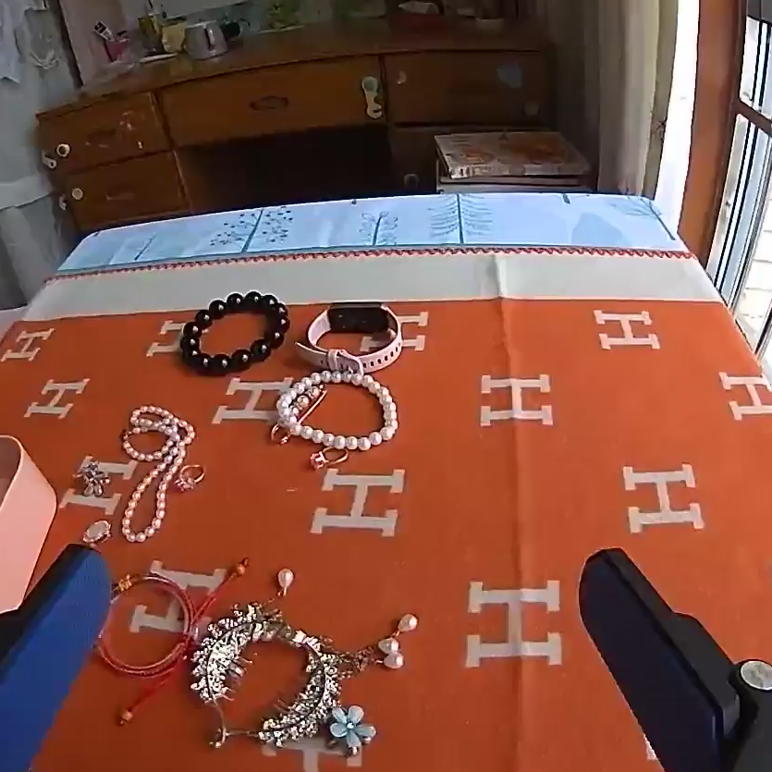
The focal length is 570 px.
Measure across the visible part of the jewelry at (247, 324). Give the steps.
Actual size: about 9.0 cm
Edges: (184, 360), (284, 305)
Apparent size = sqrt((284 - 184)^2 + (360 - 305)^2) = 114 px
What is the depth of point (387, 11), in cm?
134.0
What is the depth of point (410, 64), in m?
0.990
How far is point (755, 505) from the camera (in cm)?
26.3
